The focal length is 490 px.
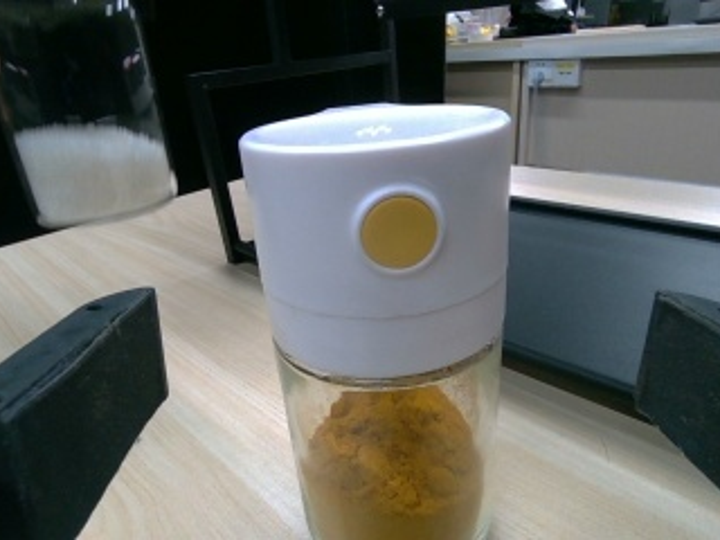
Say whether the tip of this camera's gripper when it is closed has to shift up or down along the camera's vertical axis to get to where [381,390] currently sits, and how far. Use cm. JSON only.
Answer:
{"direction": "down", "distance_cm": 2.0}

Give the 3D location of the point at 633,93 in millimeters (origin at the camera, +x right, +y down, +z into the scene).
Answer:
(787, -509, 1412)

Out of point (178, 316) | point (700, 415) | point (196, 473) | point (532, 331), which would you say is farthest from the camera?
point (178, 316)

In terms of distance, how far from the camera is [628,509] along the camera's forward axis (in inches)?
6.41

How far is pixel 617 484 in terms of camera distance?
172 millimetres

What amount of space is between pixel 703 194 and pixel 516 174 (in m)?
0.176

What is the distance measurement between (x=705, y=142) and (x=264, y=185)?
161.3 cm

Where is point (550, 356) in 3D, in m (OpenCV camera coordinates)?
(0.085, 0.039, 0.219)

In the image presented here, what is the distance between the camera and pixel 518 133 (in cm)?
169.2

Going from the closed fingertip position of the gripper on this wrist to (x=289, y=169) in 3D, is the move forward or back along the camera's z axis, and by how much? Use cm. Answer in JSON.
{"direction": "back", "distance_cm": 2.4}

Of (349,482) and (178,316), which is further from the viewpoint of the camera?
(178,316)

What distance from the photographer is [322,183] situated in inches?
3.44

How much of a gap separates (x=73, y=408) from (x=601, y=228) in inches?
14.99

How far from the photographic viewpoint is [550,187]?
0.497 meters

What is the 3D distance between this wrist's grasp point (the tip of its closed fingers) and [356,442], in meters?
0.034

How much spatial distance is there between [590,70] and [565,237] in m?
1.356

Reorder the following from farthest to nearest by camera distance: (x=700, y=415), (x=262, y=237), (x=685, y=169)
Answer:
(x=685, y=169), (x=262, y=237), (x=700, y=415)

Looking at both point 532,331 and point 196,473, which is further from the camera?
point 532,331

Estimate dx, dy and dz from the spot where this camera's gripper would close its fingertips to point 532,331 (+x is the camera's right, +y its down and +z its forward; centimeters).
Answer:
(8.2, 2.6, 14.2)

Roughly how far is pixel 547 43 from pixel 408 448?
167.0 cm

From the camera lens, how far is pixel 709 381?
0.075 meters

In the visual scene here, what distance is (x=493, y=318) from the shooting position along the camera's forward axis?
112 millimetres

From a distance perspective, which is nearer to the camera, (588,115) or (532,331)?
(532,331)

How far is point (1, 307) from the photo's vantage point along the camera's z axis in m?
0.338

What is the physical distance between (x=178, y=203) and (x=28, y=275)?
0.190 m

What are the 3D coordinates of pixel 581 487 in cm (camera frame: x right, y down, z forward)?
(7.8, 7.7, 17.3)

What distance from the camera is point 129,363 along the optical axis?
79mm
